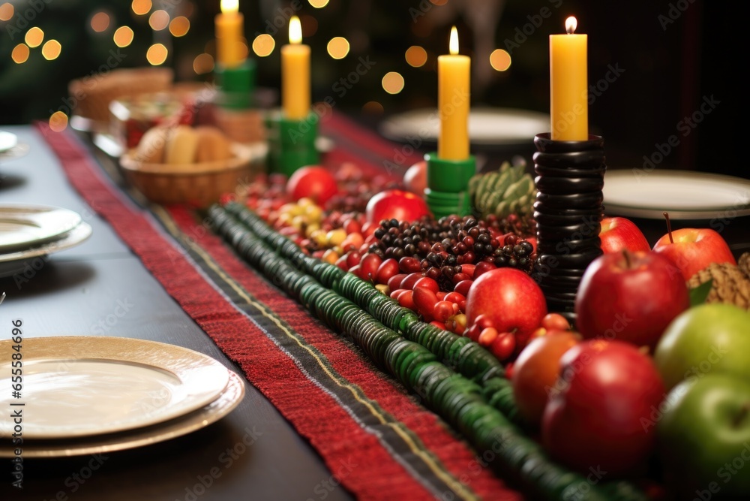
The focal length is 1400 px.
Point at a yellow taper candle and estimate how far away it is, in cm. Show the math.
Position in the image: (454, 101)
Edges: (452, 158), (454, 26)
Size in the image = sqrt((454 - 452)^2 + (158 - 26)^2) = 132 px
Actual size ≈ 12.2 cm
Depth = focal length * actual size / size in the image = 1400 * 12.2 / 132 = 129.4 cm
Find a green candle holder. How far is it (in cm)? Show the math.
Position in the image: (291, 143)
Edges: (284, 174), (295, 120)
Size in the image = sqrt((295 - 284)^2 + (174 - 120)^2) = 55 px
Actual size ≈ 6.4 cm
Depth = focal length * actual size / size in the image = 1400 * 6.4 / 55 = 162.9 cm
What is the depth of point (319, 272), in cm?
121.9
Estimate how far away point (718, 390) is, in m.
0.874
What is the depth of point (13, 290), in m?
1.243
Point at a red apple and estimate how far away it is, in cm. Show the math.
Position in the image: (604, 408)
Edges: (586, 472), (616, 341)
Size in the image = sqrt((616 - 586)^2 + (472 - 341)^2) = 134 px
Actual size ≈ 8.6 cm
Depth = focal length * actual size / size in the image = 1400 * 8.6 / 134 = 89.9 cm
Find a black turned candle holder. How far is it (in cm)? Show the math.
Position in the image: (566, 215)
Edges: (560, 313), (572, 142)
Size in the image = sqrt((572 - 560)^2 + (313 - 142)^2) = 171 px
Actual size ≈ 13.0 cm
Depth = focal length * actual size / size in the image = 1400 * 13.0 / 171 = 106.4 cm
